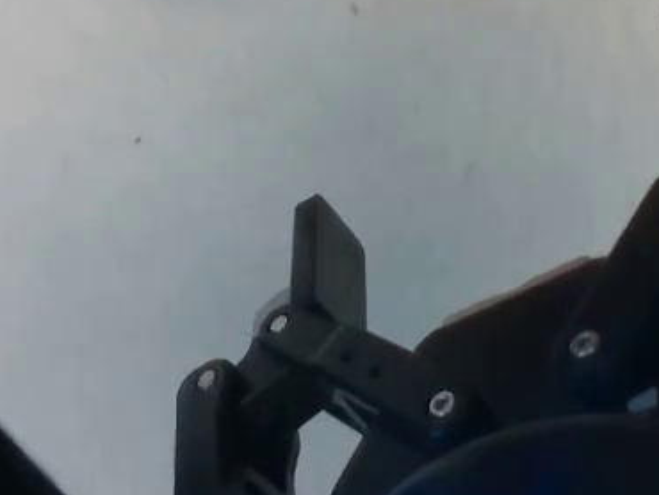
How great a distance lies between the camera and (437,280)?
1.580 ft

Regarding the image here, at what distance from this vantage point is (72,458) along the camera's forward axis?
2.018ft

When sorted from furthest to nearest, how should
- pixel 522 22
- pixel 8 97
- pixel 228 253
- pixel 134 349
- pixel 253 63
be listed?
pixel 134 349
pixel 228 253
pixel 8 97
pixel 253 63
pixel 522 22

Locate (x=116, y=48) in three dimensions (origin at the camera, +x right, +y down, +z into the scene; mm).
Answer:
(-83, -78, 432)

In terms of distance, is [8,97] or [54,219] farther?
[54,219]

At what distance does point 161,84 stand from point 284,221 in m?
0.080

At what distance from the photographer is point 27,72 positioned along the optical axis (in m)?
0.447

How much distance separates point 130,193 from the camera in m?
0.479

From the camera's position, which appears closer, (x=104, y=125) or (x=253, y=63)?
(x=253, y=63)

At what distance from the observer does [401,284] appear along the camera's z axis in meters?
0.487

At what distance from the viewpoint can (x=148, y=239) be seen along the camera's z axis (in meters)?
0.495

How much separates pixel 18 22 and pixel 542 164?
0.213m

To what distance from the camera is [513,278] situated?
1.552 ft

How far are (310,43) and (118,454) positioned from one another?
0.961 feet

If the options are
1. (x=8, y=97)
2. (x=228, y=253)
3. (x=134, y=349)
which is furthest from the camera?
(x=134, y=349)

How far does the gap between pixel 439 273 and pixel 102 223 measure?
15.3 centimetres

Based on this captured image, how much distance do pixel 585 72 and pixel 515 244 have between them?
8.8cm

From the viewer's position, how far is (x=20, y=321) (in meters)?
0.545

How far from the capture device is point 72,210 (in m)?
0.492

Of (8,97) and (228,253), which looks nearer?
(8,97)

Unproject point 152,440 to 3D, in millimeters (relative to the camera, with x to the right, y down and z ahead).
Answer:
(-96, 105, 593)

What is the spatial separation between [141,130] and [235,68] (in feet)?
0.178

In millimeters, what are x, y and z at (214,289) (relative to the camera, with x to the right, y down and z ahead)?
(-54, 20, 508)
